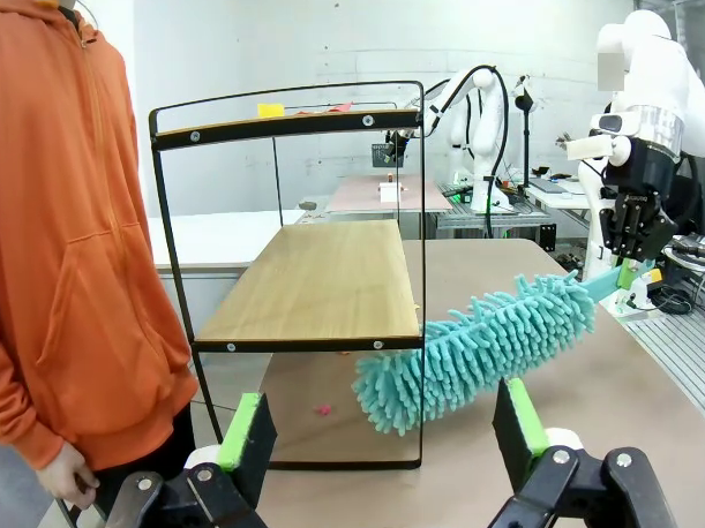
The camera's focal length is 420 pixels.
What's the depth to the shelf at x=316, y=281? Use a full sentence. The shelf at x=316, y=281 has a depth from the camera of 0.457 m.
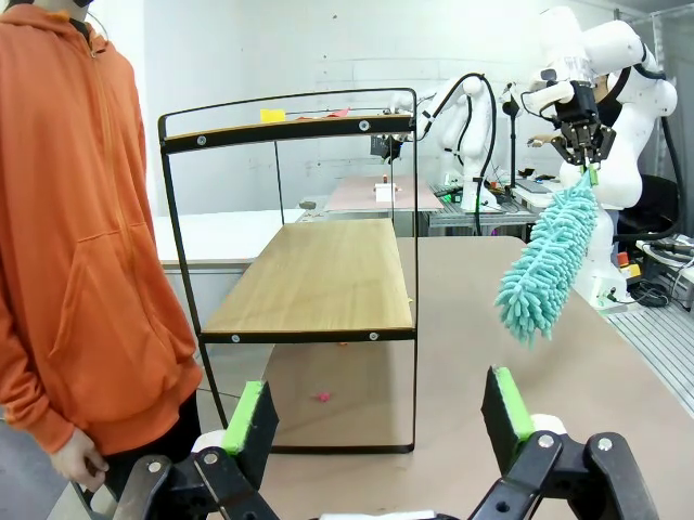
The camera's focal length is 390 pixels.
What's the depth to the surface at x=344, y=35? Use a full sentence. The surface at x=344, y=35 has a depth from the camera of 3.062 m.
